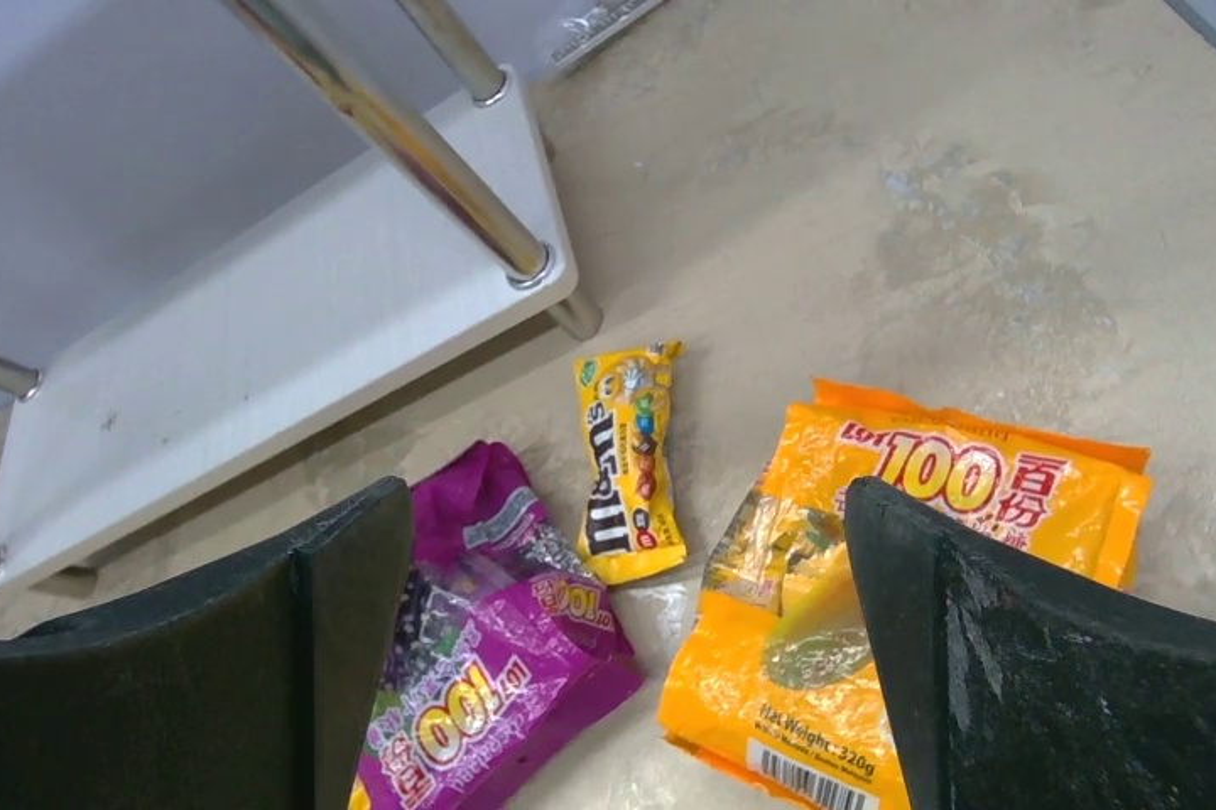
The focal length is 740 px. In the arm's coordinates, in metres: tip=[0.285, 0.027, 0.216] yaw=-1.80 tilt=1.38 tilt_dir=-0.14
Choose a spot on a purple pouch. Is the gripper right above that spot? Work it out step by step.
Purple pouch: pixel (510, 670)
Going straight down, the gripper lands at: (810, 621)
Gap right in the image ≈ -0.131 m
Gap up in the image ≈ -0.009 m
Image right, in the arm's axes = (cos(yaw), sin(yaw)) = (cos(-1.80), sin(-1.80)) = (-0.227, -0.974)
Image up, in the arm's axes = (-sin(yaw), cos(yaw)) = (0.974, -0.227)
Move = gap right × image right + gap up × image up = -0.131 × (-0.227, -0.974) + (-0.009) × (0.974, -0.227) = (0.021, 0.130) m
New position = tip + move = (0.285, 0.027) + (0.021, 0.130) = (0.306, 0.157) m
Length of the move = √(0.021² + 0.130²) = 0.132 m
Lined up (within 0.02 m)? 0.132 ≥ 0.02, so no
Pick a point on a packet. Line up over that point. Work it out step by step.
Packet: pixel (630, 539)
Going straight down, the gripper lands at: (810, 621)
Gap right in the image ≈ -0.094 m
Gap up in the image ≈ 0.056 m
Image right, in the arm's axes = (cos(yaw), sin(yaw)) = (cos(-1.80), sin(-1.80)) = (-0.227, -0.974)
Image up, in the arm's axes = (-sin(yaw), cos(yaw)) = (0.974, -0.227)
Move = gap right × image right + gap up × image up = -0.094 × (-0.227, -0.974) + 0.056 × (0.974, -0.227) = (0.076, 0.079) m
New position = tip + move = (0.285, 0.027) + (0.076, 0.079) = (0.361, 0.106) m
Length of the move = √(0.076² + 0.079²) = 0.110 m
Lined up already (within 0.02 m)? 0.110 ≥ 0.02, so no
